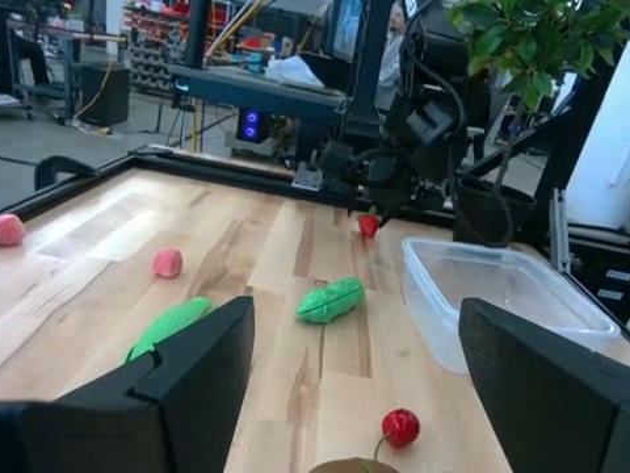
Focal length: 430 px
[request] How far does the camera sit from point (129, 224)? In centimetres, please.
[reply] 54.1 centimetres or so.
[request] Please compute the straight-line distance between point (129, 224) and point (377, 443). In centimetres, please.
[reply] Roughly 40.7 centimetres in a straight line.
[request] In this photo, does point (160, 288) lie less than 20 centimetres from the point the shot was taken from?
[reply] no
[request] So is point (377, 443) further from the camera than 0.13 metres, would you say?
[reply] yes
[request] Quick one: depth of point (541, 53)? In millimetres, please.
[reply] About 538 millimetres.
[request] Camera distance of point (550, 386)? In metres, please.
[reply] Somewhere near 0.071 metres.
